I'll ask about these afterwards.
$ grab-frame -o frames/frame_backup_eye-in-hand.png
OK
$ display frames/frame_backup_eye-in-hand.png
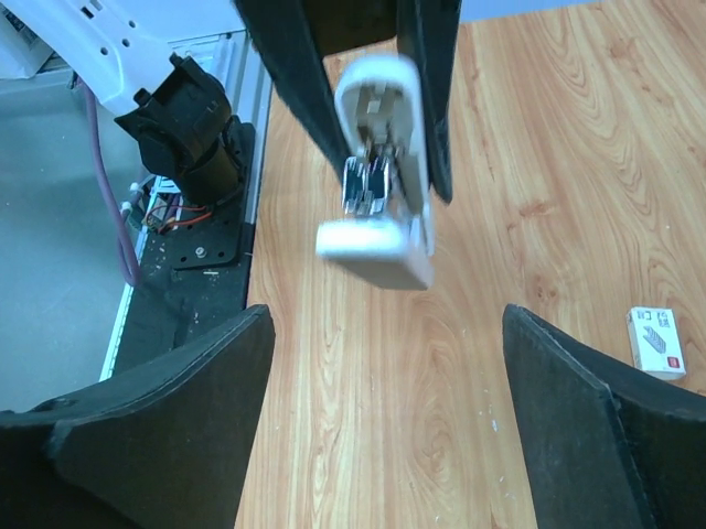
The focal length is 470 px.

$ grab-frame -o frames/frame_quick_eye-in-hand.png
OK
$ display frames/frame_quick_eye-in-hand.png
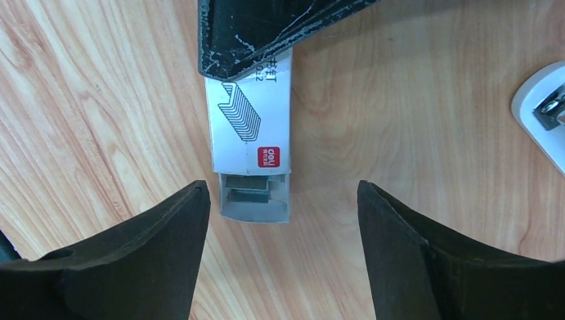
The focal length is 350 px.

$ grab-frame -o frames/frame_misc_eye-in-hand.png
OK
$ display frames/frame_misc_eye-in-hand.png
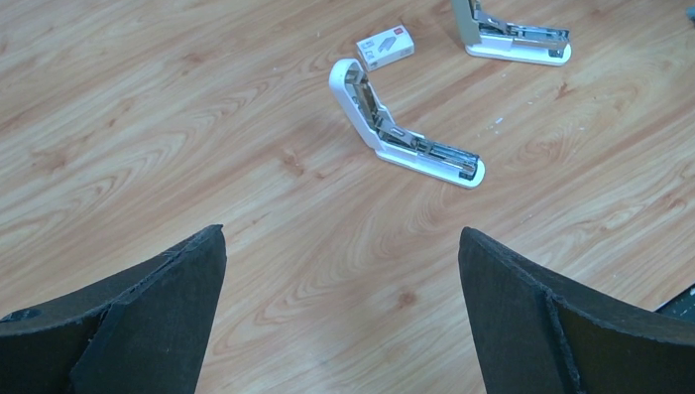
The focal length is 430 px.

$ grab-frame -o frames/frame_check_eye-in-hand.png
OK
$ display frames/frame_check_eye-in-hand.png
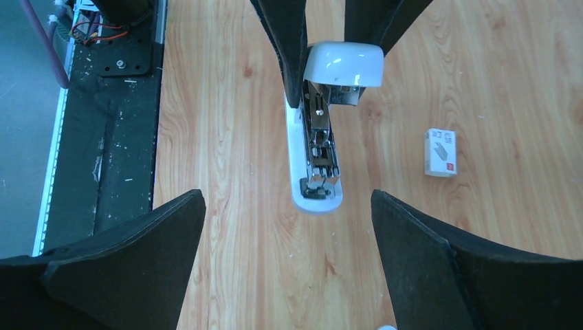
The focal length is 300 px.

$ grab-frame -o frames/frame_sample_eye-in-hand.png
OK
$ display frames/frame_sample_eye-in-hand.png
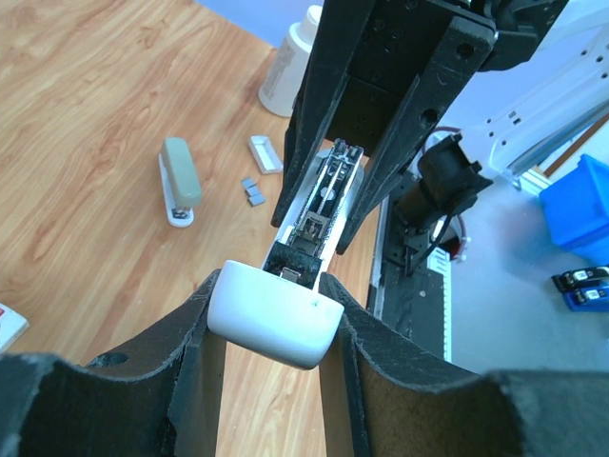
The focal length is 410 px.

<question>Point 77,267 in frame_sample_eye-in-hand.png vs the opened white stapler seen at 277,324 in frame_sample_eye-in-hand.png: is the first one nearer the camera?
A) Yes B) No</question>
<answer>B)</answer>
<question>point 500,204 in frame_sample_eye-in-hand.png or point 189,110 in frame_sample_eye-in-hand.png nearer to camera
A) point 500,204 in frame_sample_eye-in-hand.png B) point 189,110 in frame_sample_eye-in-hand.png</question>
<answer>B)</answer>
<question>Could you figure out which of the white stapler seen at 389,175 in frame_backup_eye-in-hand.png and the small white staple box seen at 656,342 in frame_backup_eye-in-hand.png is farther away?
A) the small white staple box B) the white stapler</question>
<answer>A)</answer>
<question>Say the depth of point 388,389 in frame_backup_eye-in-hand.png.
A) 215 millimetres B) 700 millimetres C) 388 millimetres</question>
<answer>C)</answer>
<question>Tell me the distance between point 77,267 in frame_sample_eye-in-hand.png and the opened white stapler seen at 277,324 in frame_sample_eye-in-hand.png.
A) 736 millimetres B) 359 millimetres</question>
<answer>B)</answer>
